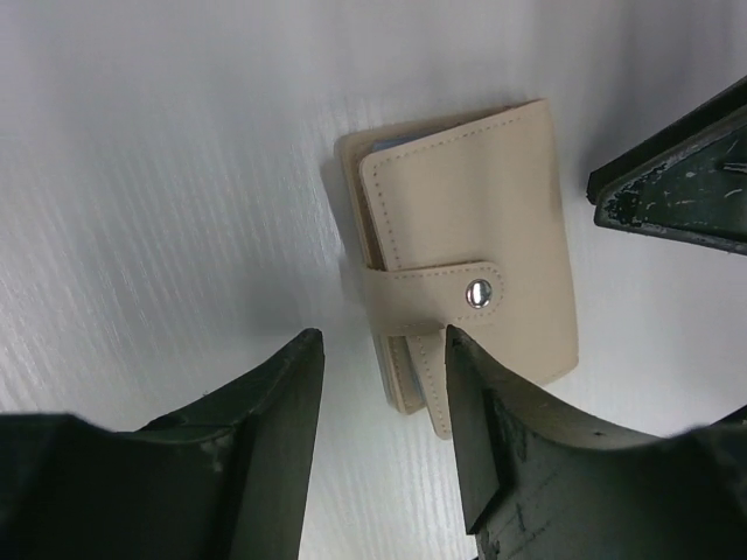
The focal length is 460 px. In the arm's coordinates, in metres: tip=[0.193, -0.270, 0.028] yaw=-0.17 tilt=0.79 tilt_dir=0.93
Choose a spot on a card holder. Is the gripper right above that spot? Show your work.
Card holder: at (458, 207)
Spot straight below the gripper: (371, 332)
Gap right in the picture ≈ 0.027 m
Gap up in the picture ≈ 0.042 m
Picture right, in the arm's axes = (cos(yaw), sin(yaw)) = (cos(-0.17), sin(-0.17)) = (0.986, -0.169)
Picture up, in the arm's axes = (-sin(yaw), cos(yaw)) = (0.169, 0.986)
Move = gap right × picture right + gap up × picture up = 0.027 × (0.986, -0.169) + 0.042 × (0.169, 0.986) = (0.034, 0.037) m
Goal = tip + move = (0.193, -0.270) + (0.034, 0.037) = (0.227, -0.233) m
Length of the move = √(0.034² + 0.037²) = 0.050 m
Lined up (within 0.02 m)? 0.050 ≥ 0.02, so no
